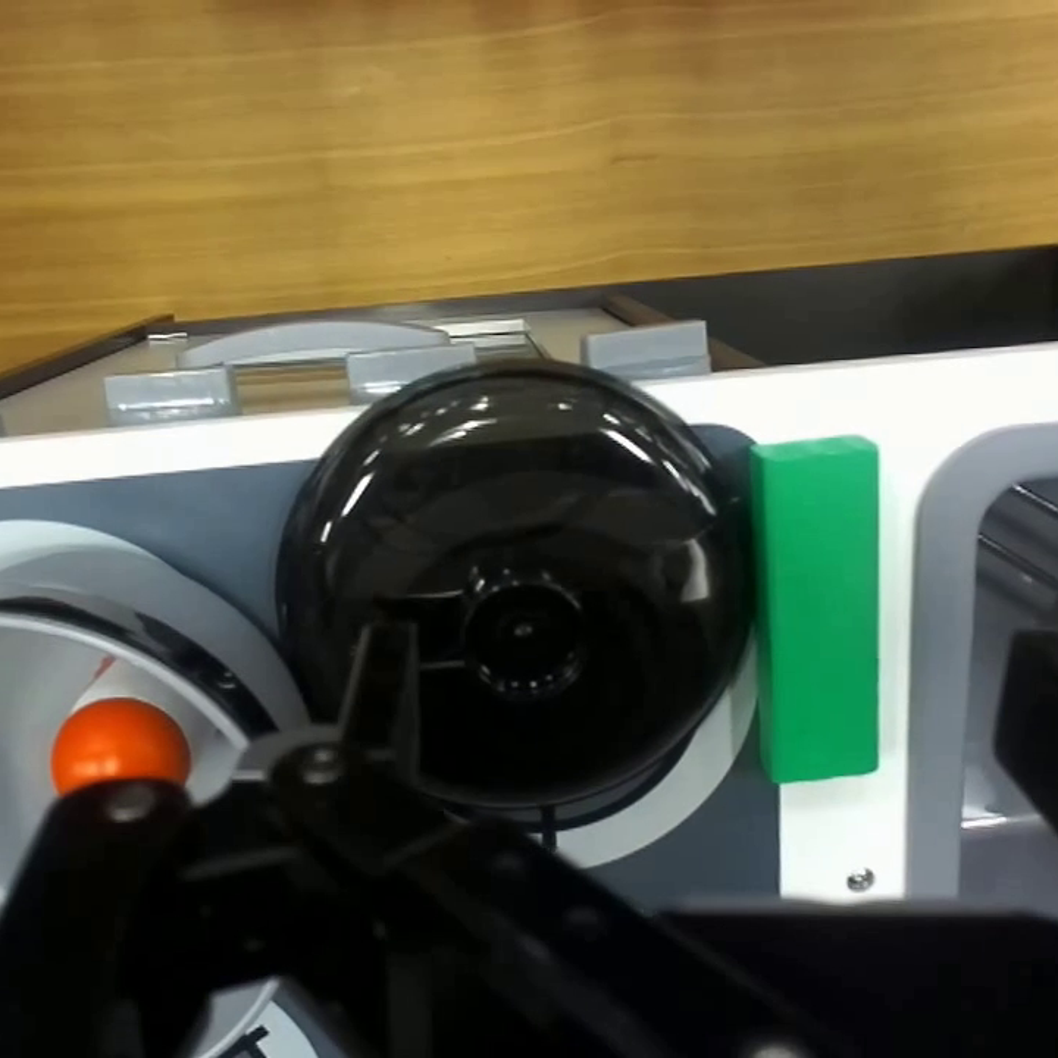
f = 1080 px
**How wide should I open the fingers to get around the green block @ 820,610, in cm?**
3.0

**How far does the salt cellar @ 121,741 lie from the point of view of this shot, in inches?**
9.2

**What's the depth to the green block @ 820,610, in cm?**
27.4

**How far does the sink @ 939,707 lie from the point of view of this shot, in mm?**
299

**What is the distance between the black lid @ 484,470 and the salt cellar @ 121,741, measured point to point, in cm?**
10.2

